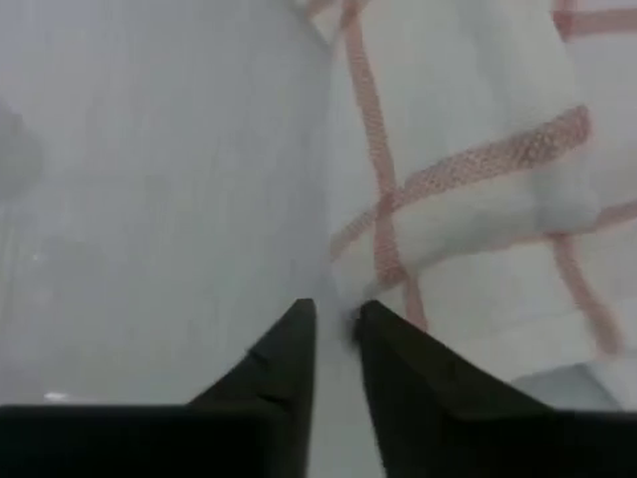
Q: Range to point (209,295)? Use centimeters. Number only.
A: 17.3
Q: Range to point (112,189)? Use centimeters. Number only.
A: 18.4
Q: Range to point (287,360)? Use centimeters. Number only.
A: 7.1
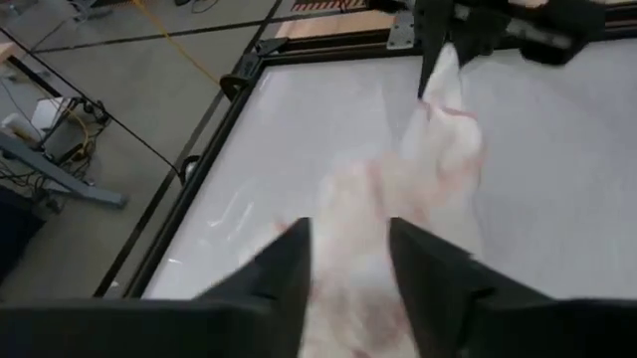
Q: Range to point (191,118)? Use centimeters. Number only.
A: 239.8
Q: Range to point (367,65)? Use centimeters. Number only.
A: 64.4
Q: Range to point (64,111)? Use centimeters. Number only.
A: 268.0
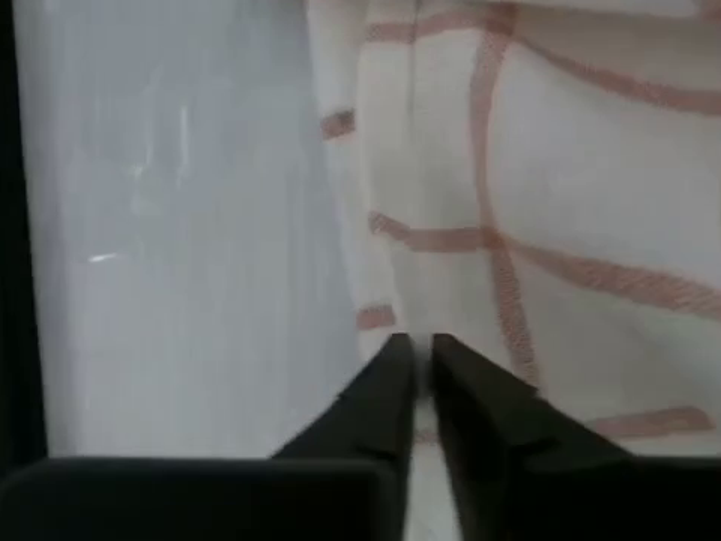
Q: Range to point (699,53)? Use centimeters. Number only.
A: 11.2
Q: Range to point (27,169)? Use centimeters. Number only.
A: 18.8
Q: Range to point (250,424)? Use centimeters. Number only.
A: 15.3
